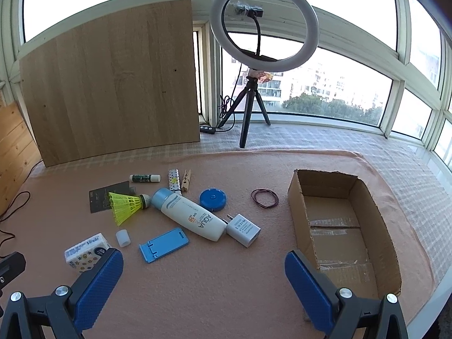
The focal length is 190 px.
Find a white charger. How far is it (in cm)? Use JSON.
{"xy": [242, 229], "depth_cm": 29.5}
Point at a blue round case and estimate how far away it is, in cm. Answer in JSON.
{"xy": [212, 199], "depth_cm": 35.6}
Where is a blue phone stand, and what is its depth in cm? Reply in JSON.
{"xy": [164, 244], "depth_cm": 30.4}
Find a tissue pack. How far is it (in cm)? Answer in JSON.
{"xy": [87, 253], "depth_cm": 24.3}
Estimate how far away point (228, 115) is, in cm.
53.8
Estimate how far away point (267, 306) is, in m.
0.23
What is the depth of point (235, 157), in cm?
46.6
